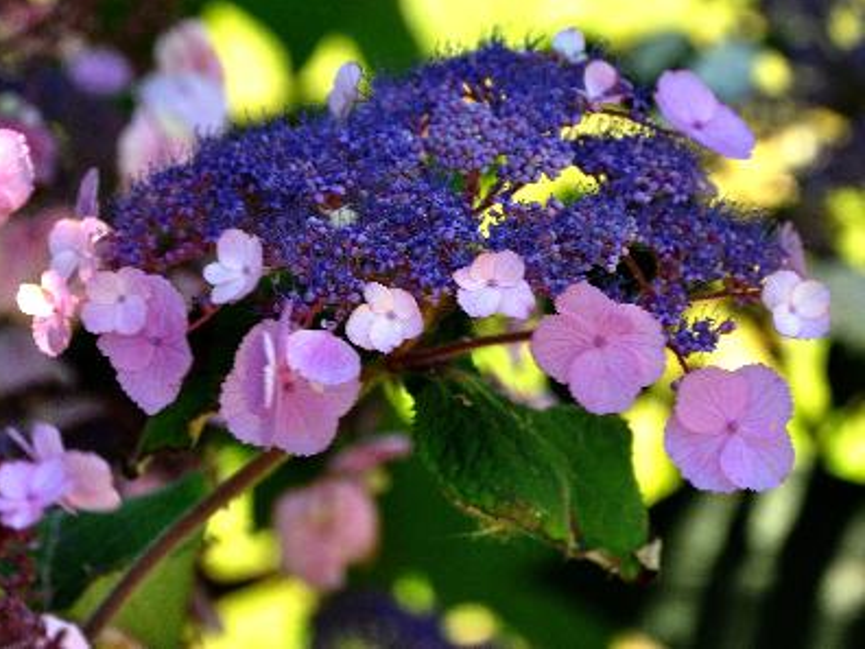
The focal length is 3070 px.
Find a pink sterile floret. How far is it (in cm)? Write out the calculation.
Location: (289, 387)
Edge pixels: (223, 418), (357, 355)
Size in pixels = √((357 − 223)² + (418 − 355)²) = 148 px
Real size ≈ 2.9 cm
Distance from the camera = focal length × real size ÷ size in pixels = 3070 × 2.9 ÷ 148 = 60.2 cm
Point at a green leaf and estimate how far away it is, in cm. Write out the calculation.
Location: (534, 470)
Edge pixels: (418, 403), (647, 536)
Size in pixels = √((647 − 418)² + (536 − 403)²) = 265 px
Real size ≈ 5.6 cm
Distance from the camera = focal length × real size ÷ size in pixels = 3070 × 5.6 ÷ 265 = 64.9 cm
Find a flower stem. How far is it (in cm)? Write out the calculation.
Location: (180, 536)
Edge pixels: (84, 628), (276, 449)
Size in pixels = √((276 − 84)² + (628 − 449)²) = 262 px
Real size ≈ 5.7 cm
Distance from the camera = focal length × real size ÷ size in pixels = 3070 × 5.7 ÷ 262 = 66.8 cm
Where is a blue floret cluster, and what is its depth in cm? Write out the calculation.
Location: (457, 193)
Edge pixels: (136, 186), (765, 226)
Size in pixels = √((765 − 136)² + (226 − 186)²) = 630 px
Real size ≈ 12.5 cm
Distance from the camera = focal length × real size ÷ size in pixels = 3070 × 12.5 ÷ 630 = 60.9 cm
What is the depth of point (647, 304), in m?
0.602
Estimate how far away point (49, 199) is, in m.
0.842
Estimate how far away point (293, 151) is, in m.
0.614
